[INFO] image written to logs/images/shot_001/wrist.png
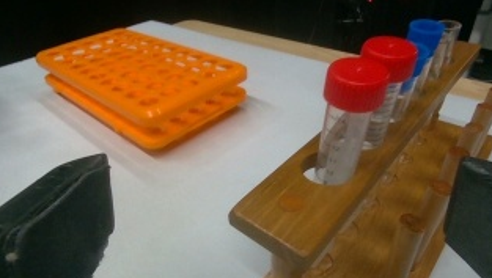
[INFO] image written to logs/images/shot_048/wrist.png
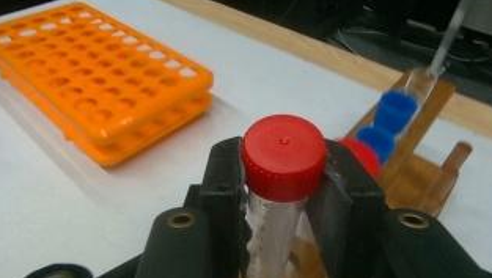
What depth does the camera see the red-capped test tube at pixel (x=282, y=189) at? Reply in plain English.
The red-capped test tube at pixel (x=282, y=189) appears at a camera distance of 8.4 centimetres.
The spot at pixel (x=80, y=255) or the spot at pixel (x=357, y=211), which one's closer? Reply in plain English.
In the depth comparison of the spot at pixel (x=357, y=211) and the spot at pixel (x=80, y=255), the closer one is the spot at pixel (x=357, y=211).
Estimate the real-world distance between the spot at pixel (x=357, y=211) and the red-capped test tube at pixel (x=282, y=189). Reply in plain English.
A string stretched from the spot at pixel (x=357, y=211) to the red-capped test tube at pixel (x=282, y=189) would measure 1.9 centimetres.
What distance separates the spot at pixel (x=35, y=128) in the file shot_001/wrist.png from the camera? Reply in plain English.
The depth of the spot at pixel (x=35, y=128) in the file shot_001/wrist.png is 35.8 centimetres.
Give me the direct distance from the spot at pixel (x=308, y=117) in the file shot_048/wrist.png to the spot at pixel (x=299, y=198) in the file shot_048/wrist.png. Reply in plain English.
The direct distance between the spot at pixel (x=308, y=117) in the file shot_048/wrist.png and the spot at pixel (x=299, y=198) in the file shot_048/wrist.png works out to 26.8 centimetres.
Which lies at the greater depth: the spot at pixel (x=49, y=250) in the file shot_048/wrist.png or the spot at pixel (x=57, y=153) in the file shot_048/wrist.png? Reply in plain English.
Between the spot at pixel (x=49, y=250) in the file shot_048/wrist.png and the spot at pixel (x=57, y=153) in the file shot_048/wrist.png, the object deeper in the scene is the spot at pixel (x=57, y=153) in the file shot_048/wrist.png.
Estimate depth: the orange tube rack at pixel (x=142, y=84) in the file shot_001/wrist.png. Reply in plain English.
The camera is separated from the orange tube rack at pixel (x=142, y=84) in the file shot_001/wrist.png by 32.1 centimetres.
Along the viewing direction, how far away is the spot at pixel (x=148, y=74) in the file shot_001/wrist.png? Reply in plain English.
The camera is separated from the spot at pixel (x=148, y=74) in the file shot_001/wrist.png by 33.8 centimetres.
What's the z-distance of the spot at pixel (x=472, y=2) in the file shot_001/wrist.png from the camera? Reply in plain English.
From the lens, the spot at pixel (x=472, y=2) in the file shot_001/wrist.png is about 177.6 centimetres away.
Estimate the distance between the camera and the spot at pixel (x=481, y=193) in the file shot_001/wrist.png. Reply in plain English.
The distance between the camera and the spot at pixel (x=481, y=193) in the file shot_001/wrist.png comes out to 7.2 centimetres.
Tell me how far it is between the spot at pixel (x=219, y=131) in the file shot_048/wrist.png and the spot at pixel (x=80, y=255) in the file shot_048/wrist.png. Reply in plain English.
The vector from the spot at pixel (x=219, y=131) in the file shot_048/wrist.png to the spot at pixel (x=80, y=255) in the file shot_048/wrist.png has a length of 15.7 centimetres.
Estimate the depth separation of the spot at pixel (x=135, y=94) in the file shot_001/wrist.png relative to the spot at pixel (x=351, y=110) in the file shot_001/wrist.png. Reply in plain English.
The depth offset of the spot at pixel (x=135, y=94) in the file shot_001/wrist.png relative to the spot at pixel (x=351, y=110) in the file shot_001/wrist.png is 19.3 centimetres.
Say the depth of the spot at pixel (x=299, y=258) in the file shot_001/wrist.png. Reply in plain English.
The distance between the camera and the spot at pixel (x=299, y=258) in the file shot_001/wrist.png comes out to 11.1 centimetres.
